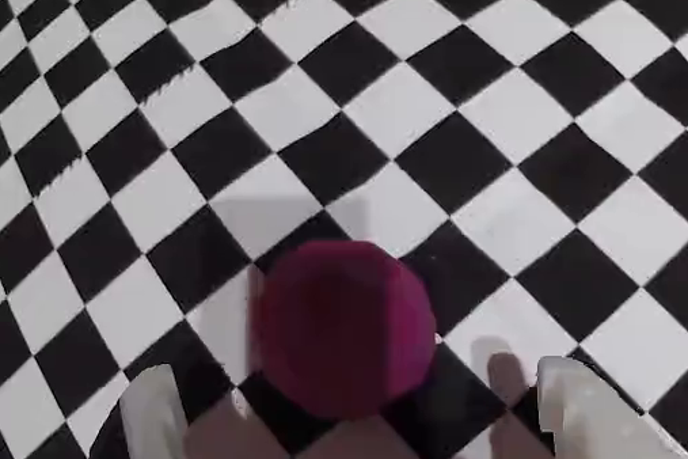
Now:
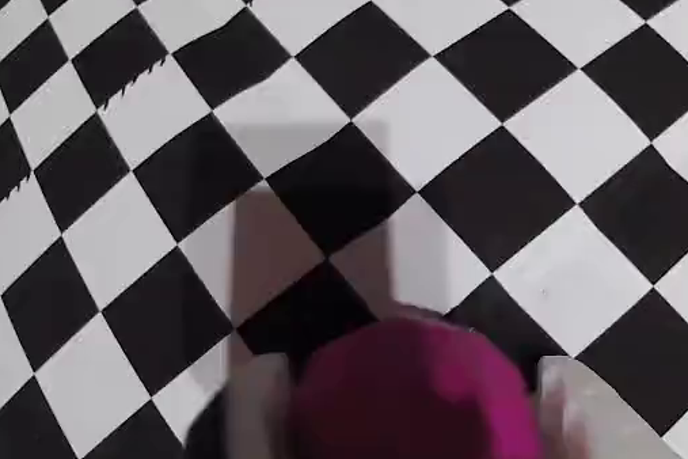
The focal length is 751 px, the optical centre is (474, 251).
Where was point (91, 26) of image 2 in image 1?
[129, 41]
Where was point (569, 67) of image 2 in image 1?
[508, 66]
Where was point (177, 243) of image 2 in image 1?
[207, 201]
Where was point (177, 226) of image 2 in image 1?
[207, 188]
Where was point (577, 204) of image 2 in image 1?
[515, 166]
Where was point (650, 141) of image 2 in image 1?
[573, 120]
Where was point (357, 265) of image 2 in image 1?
[345, 213]
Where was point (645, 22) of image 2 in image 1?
[571, 30]
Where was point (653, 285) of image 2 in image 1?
[576, 226]
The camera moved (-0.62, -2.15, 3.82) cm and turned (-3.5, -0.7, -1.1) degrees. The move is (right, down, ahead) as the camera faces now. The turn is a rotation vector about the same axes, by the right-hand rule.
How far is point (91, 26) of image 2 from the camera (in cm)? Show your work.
Same point in image 1: (129, 41)
Lens distortion: too large to triangulate
Depth ~ 14.8 cm
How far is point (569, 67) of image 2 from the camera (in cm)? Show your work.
Same point in image 1: (508, 66)
Lens distortion: small
Without the rotation = (508, 66) rotated by (3.5, 0.7, 1.1) degrees = (522, 17)
Parallax in y = 17 - 67 = -50 px
Pixels from centre = 17 - 251 = -234 px
Depth = (focal length * move down - pixels from centre * move ahead) / parallax = (751 * (-2.15) - (-234) * 3.82) / (-50) = (-1614.65 - (-893.88)) / (-50) = -720.77 / (-50) = 14.4 cm
